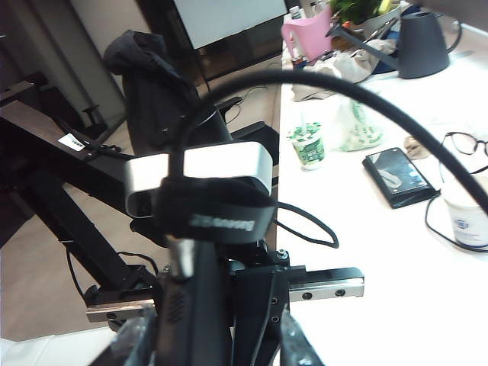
the white card at [69, 140] along-axis distance ahead of gripper - 9.4 in.
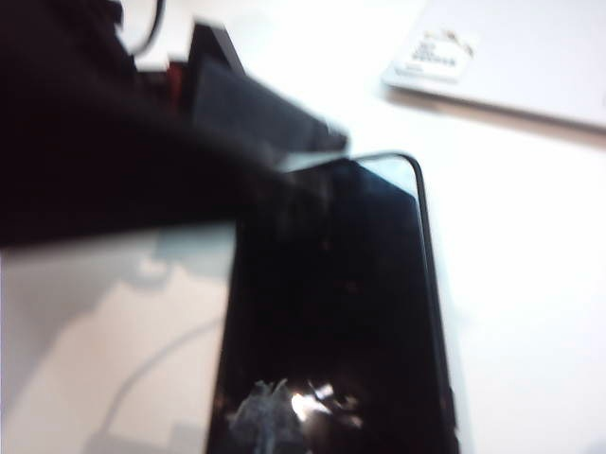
the phone at [333, 363] along-axis distance ahead of gripper - 1.5 in.
